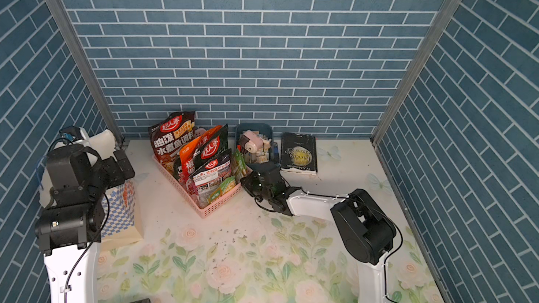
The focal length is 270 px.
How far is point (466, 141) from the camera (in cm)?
78.5
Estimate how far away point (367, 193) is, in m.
0.579
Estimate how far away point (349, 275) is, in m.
0.857
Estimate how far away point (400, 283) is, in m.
0.843
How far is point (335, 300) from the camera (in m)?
0.809
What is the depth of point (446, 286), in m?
0.872
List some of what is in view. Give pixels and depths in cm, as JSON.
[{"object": "green small condiment packet", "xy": [225, 185], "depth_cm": 93.2}, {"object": "pink tape roll", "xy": [255, 143], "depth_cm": 111.3}, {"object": "black moon book", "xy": [298, 150], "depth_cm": 116.8}]
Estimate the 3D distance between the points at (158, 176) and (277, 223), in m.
0.514
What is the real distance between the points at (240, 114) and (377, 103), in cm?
57.7
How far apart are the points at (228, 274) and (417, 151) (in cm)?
81.4
